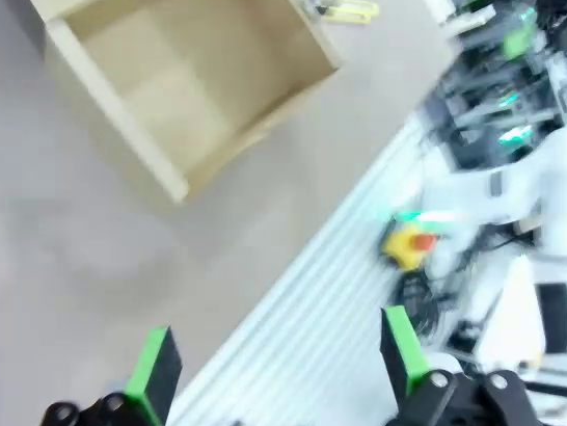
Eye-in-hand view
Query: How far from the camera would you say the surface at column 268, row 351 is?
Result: 23 in
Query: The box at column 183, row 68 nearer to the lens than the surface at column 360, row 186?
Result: Yes
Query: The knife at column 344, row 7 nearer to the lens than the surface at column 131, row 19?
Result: No
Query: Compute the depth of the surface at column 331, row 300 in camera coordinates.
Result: 26 in
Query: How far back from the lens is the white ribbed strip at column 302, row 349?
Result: 25 in
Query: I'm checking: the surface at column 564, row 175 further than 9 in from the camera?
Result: Yes
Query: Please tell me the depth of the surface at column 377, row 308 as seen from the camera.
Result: 29 in
